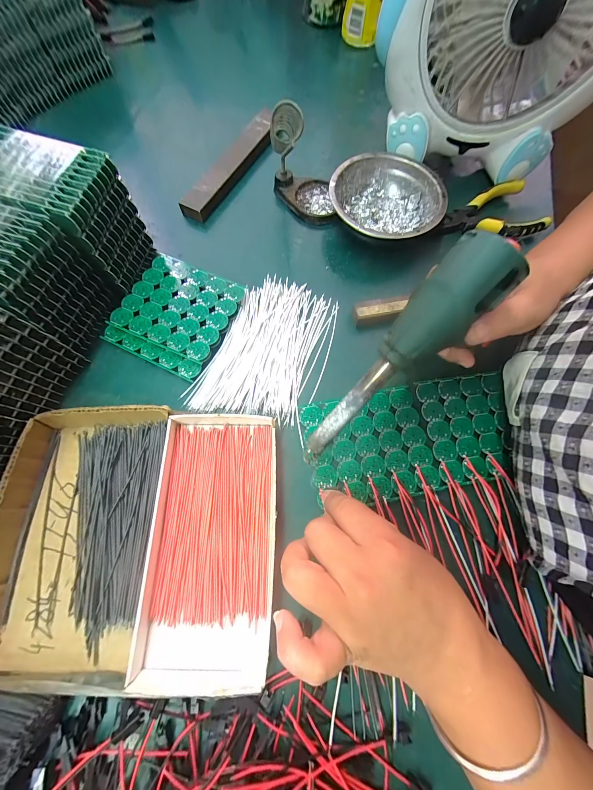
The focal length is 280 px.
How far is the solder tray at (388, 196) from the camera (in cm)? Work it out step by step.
Edge pixels: (329, 198), (448, 198)
Real size ≈ 13.7 cm
Apparent size = 448 − 329 = 119 px
Distance = focal length × real size ÷ apparent size = 280 × 13.7 ÷ 119 = 32.2 cm
